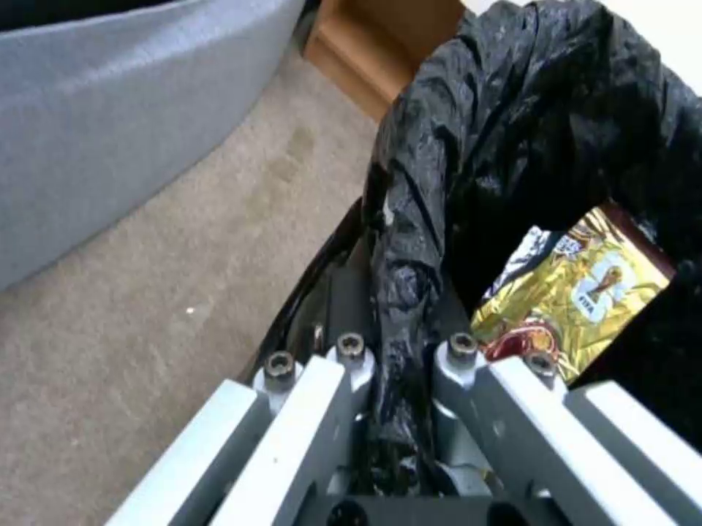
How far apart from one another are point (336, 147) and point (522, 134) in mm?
615

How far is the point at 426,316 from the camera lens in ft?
0.313

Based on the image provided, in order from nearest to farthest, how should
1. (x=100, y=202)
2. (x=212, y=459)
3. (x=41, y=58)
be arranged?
(x=212, y=459)
(x=41, y=58)
(x=100, y=202)

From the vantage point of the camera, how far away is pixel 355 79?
2.831 feet

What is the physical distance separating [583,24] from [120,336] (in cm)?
44.4

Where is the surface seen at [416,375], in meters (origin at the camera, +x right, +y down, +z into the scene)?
(0.016, 0.021, 0.086)

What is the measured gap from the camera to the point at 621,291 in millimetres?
196

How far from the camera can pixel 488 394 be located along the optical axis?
0.074 m

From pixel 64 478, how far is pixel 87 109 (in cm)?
24.6

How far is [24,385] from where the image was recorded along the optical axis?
1.070 feet

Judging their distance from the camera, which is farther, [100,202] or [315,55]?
[315,55]

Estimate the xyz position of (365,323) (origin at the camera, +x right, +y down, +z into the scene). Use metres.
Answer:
(0.004, 0.012, 0.095)

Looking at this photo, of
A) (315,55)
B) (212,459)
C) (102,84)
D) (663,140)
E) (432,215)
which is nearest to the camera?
(212,459)

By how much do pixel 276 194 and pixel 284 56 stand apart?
340 mm

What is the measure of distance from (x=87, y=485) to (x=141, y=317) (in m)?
0.136

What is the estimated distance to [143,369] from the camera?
38.3 centimetres

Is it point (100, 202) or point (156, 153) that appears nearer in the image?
point (100, 202)

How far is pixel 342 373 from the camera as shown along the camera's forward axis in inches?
3.02

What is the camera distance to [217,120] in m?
0.523

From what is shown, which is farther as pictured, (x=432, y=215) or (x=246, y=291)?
(x=246, y=291)

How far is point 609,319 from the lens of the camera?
19.9cm

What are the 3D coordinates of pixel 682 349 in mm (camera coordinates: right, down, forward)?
(180, 36, 193)

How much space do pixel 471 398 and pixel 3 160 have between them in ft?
1.170
